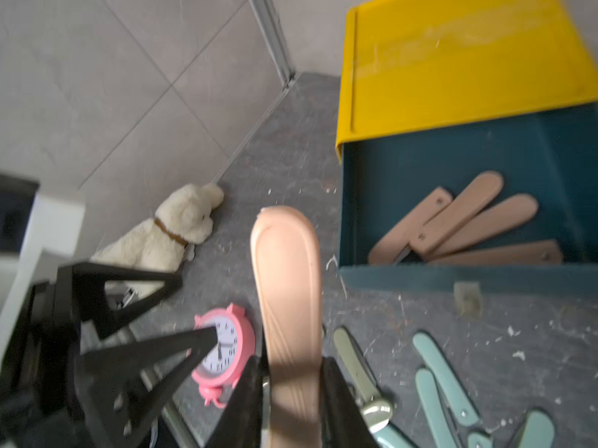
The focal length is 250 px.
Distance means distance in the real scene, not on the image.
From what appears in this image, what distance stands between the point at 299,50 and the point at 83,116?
494 mm

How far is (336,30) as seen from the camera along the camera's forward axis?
53.7 cm

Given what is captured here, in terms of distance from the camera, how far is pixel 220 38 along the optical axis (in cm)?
56.4

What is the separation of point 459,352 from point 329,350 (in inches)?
6.56

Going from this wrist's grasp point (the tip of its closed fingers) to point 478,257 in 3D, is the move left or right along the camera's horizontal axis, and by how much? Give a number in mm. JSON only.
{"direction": "right", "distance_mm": 152}

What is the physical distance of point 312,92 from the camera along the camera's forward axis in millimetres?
622

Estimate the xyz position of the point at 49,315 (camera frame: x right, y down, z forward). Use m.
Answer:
(-0.160, 0.055, 0.159)

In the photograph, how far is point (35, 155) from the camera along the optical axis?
1.361 ft

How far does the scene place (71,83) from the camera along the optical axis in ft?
1.360

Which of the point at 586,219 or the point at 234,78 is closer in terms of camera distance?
the point at 586,219

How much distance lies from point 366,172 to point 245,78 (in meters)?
0.509

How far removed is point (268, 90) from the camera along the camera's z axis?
706 millimetres

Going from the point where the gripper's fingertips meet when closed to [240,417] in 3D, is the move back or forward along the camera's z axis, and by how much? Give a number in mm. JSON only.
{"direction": "back", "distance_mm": 27}

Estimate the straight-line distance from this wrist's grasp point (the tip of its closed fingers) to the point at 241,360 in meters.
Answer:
0.319

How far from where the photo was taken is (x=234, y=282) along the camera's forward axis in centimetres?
46.7

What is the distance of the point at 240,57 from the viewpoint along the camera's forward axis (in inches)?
24.14

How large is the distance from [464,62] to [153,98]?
1.777ft

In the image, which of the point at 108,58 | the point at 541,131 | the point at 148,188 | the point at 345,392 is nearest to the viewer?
the point at 345,392

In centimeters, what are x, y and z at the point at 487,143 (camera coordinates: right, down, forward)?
(18.8, -7.5, 25.3)

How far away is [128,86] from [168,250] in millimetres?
302

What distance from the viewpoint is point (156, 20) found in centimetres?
46.7

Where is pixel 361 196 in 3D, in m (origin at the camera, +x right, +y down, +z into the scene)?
(0.068, -0.028, 0.278)

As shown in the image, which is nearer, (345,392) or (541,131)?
(345,392)

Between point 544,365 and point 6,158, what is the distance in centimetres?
79.1

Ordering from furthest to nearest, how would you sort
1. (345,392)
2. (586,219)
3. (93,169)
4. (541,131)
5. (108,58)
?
(93,169)
(108,58)
(541,131)
(586,219)
(345,392)

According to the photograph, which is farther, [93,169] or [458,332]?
[93,169]

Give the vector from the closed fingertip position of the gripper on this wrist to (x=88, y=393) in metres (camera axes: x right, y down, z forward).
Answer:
(-0.102, 0.027, 0.026)
